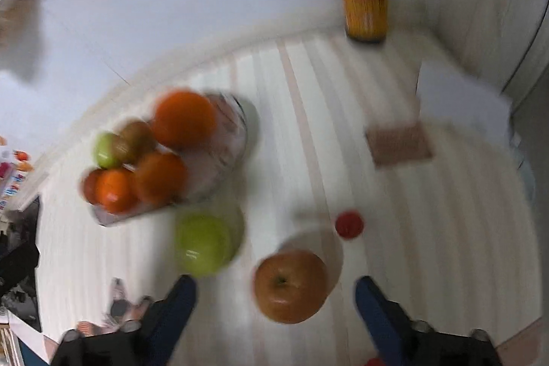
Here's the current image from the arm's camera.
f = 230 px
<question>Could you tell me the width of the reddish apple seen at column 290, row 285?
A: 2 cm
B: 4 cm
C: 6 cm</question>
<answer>C</answer>
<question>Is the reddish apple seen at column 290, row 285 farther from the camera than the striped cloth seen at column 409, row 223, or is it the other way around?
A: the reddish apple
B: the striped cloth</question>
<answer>B</answer>
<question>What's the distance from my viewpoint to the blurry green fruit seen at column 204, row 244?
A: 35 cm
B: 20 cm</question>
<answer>B</answer>
